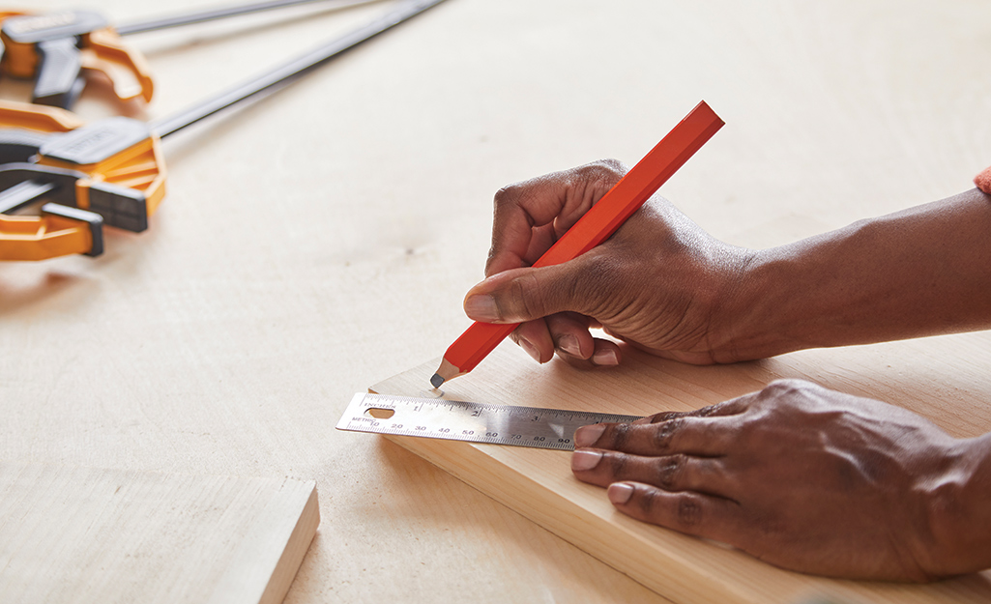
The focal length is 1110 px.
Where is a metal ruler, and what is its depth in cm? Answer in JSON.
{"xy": [471, 419], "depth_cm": 46.7}
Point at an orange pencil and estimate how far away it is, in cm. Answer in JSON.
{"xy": [593, 228], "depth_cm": 47.8}
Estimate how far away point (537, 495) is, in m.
0.435
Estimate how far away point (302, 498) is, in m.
0.421
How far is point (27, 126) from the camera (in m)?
0.693
